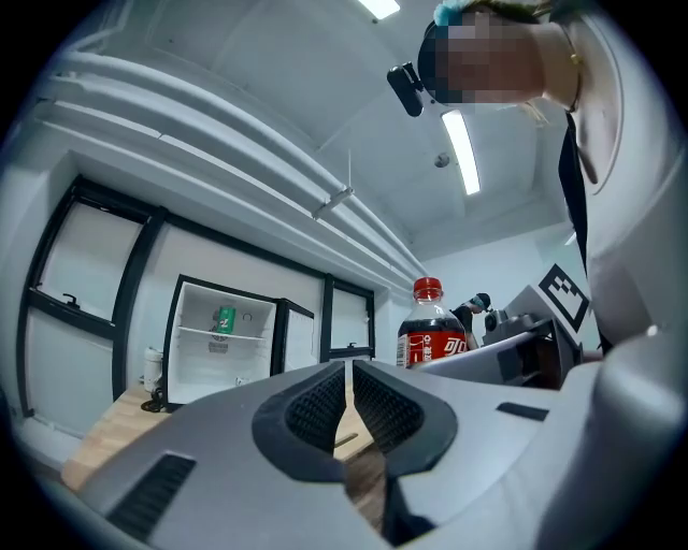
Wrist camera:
the point at (291, 357) depth (from camera):
0.66 m.
depth reading for the point at (444, 365):
0.08 m.
far object the point at (388, 343) vs the point at (288, 247):
The point at (388, 343).
